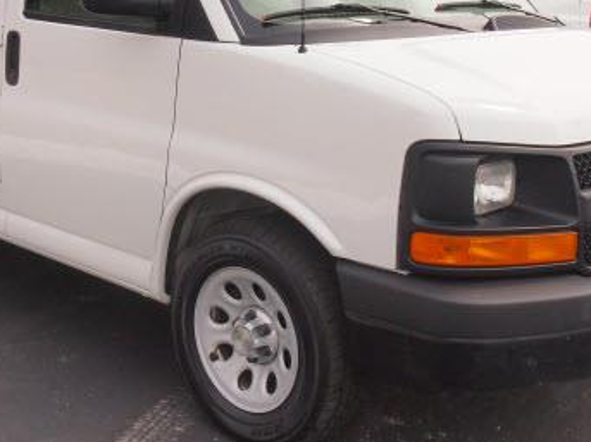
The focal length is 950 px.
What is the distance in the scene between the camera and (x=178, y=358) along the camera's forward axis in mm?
3593

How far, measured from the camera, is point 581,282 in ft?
9.54

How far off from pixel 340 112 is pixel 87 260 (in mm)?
1436

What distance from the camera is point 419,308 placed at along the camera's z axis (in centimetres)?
280

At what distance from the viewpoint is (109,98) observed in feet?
11.8

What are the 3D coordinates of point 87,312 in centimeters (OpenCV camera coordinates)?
(-103, 45, 467)

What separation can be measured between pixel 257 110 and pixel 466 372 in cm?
105

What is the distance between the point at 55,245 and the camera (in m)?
3.94

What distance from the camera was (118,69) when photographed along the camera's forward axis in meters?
3.53

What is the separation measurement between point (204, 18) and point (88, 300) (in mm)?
2069

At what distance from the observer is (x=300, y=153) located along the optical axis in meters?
3.01

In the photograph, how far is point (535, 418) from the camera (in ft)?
12.2

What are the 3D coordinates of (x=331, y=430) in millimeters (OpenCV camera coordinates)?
(119, 699, 3244)

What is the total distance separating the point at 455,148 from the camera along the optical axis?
2.72m

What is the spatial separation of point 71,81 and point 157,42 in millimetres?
508

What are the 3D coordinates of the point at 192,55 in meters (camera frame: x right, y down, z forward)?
(-0.36, -0.58, 3.28)

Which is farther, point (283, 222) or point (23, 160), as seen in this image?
point (23, 160)

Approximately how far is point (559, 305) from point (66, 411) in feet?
6.24

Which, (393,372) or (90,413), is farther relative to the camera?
(90,413)

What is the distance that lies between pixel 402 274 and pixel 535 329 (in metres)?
0.41

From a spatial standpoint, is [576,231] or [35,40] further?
[35,40]
